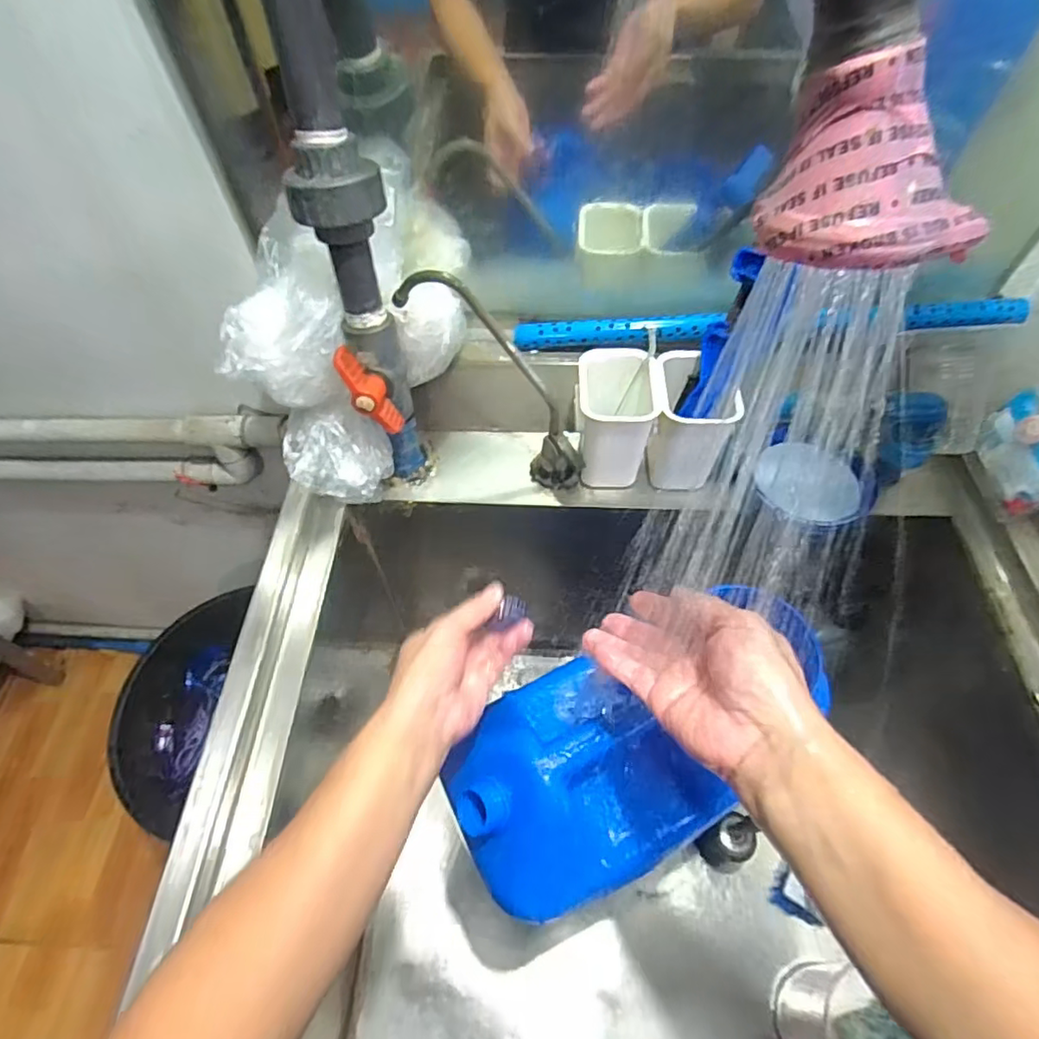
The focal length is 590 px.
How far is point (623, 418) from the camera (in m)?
0.525
